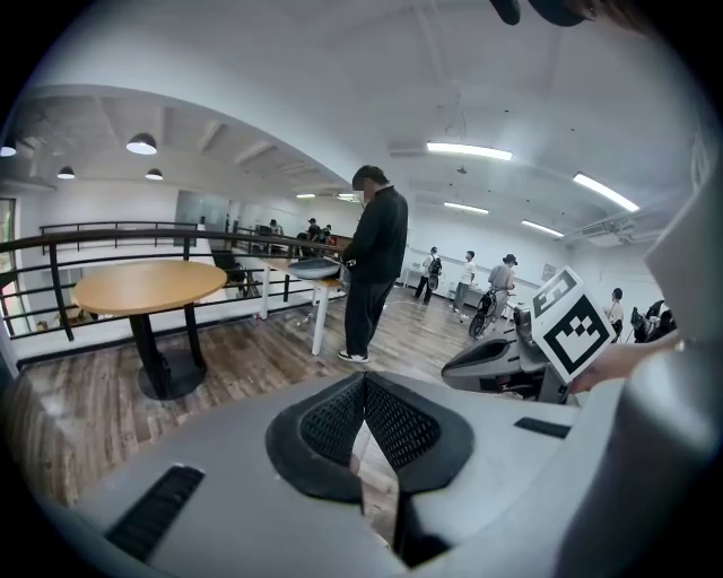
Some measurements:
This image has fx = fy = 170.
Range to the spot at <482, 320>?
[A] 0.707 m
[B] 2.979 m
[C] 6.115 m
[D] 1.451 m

B

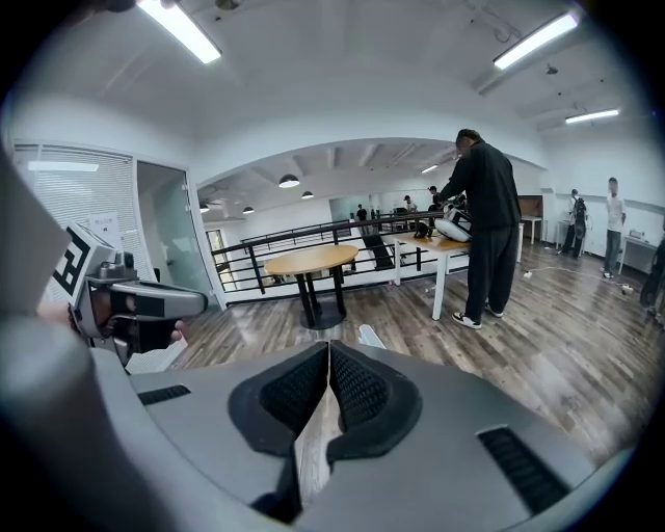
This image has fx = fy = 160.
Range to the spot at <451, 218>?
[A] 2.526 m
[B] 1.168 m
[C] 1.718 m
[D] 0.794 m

B

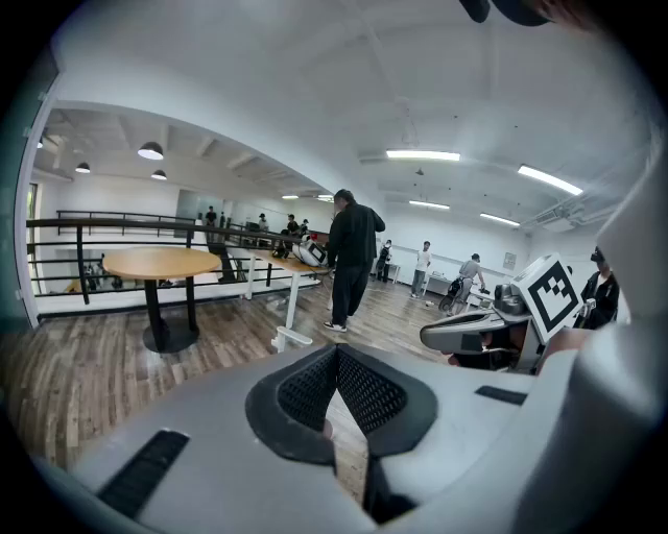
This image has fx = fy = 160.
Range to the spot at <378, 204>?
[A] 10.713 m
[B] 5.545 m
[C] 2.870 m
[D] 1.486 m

B

